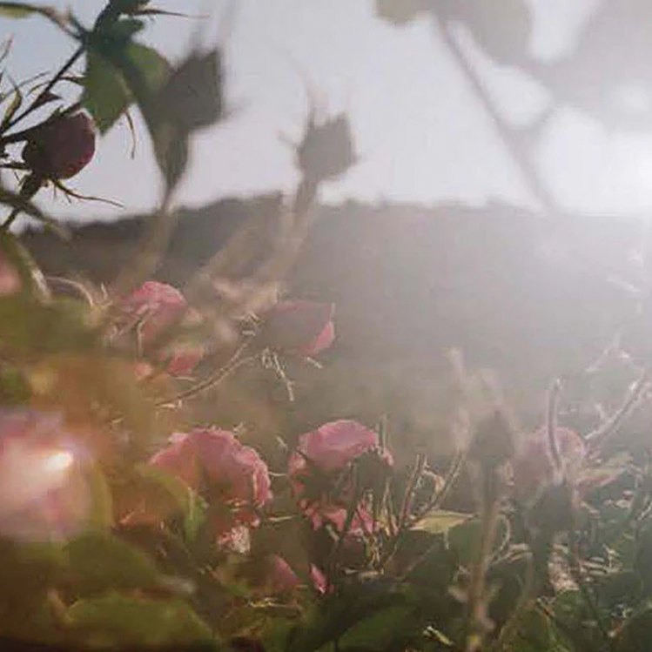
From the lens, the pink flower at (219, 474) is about 44.8 in away.
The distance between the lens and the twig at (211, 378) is 41.3 in.
